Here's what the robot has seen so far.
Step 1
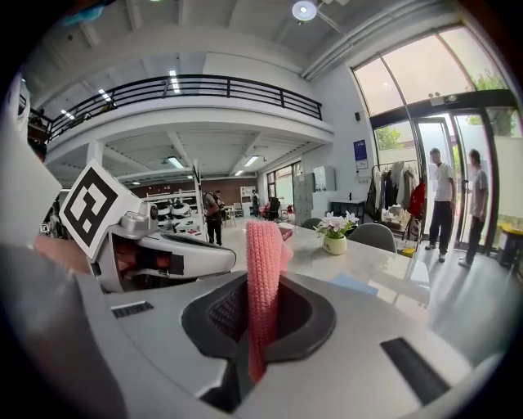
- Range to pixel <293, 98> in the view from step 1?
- Approx. 8.4 ft
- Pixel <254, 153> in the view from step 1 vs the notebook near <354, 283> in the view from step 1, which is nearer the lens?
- The notebook near <354, 283> in the view from step 1
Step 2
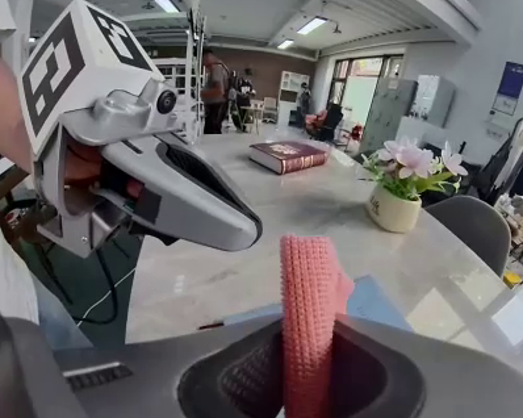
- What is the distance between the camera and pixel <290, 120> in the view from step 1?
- Approx. 7.7 ft
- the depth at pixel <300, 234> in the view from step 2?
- Approx. 1.1 ft
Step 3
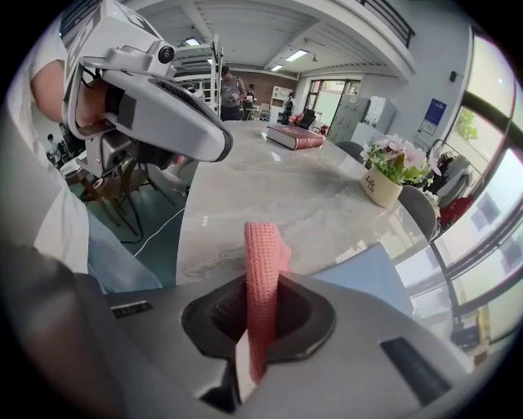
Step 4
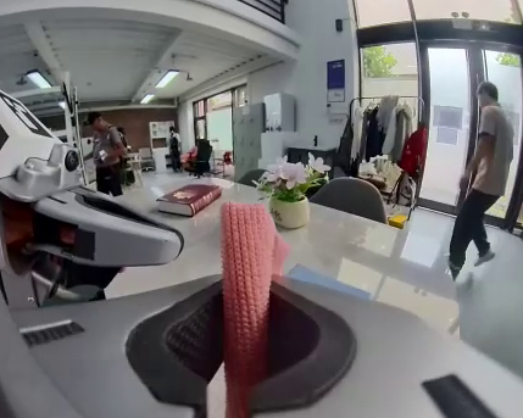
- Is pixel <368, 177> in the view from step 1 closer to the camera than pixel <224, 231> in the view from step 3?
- Nope
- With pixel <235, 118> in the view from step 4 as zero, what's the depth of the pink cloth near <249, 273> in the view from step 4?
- Approx. -11.9 ft
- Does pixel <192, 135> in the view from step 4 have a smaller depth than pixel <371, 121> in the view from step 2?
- Nope
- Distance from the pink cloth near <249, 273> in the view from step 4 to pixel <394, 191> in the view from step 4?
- Approx. 9.5 ft
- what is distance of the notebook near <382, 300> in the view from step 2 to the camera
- Approx. 0.7 ft
